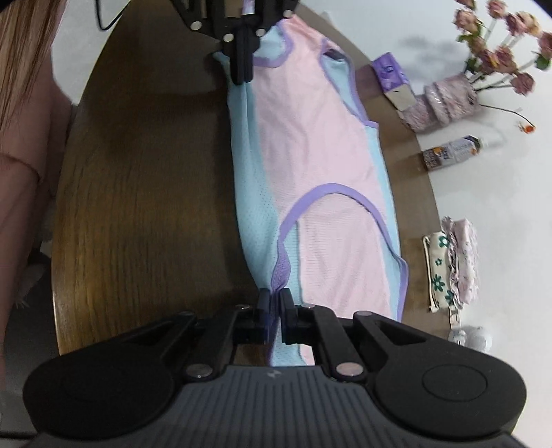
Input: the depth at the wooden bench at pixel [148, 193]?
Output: about 5.7 inches
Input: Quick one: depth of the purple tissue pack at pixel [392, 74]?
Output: about 20.1 inches
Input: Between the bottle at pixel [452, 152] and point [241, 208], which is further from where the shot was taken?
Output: the bottle at pixel [452, 152]
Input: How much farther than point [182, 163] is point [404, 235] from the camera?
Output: about 9.0 inches
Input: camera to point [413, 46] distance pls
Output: about 26.5 inches
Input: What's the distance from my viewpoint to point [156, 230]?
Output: about 5.7 inches
